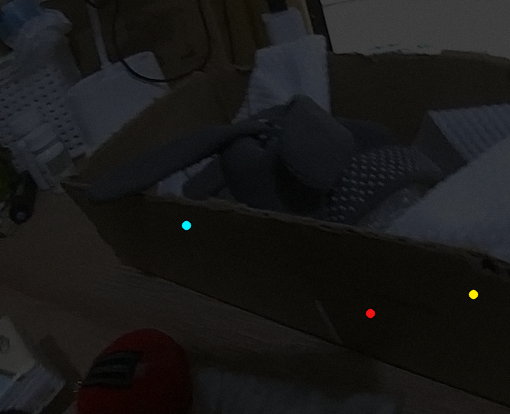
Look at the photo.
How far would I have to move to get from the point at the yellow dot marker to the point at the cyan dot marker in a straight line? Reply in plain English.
That's roughly 9.8 centimetres.
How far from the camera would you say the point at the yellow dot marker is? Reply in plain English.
About 9.2 centimetres from the camera.
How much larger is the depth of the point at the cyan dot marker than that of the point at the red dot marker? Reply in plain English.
Looks like 2.9 centimetres.
